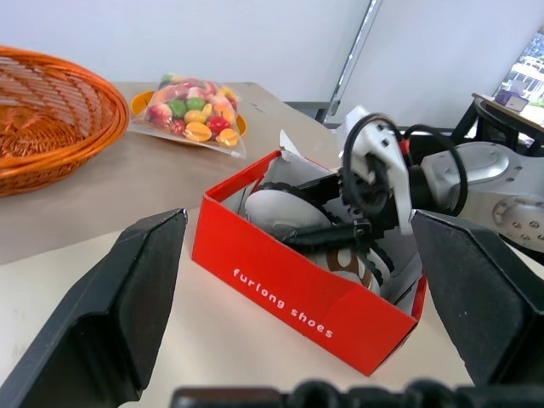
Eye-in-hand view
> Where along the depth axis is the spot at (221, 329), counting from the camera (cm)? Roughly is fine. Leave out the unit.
26
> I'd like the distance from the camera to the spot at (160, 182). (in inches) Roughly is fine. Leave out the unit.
16
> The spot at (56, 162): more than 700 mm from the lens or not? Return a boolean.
false
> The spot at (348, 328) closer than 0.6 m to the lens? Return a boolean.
true
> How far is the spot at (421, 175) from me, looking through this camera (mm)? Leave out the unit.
257
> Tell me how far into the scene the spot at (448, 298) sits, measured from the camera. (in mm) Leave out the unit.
82
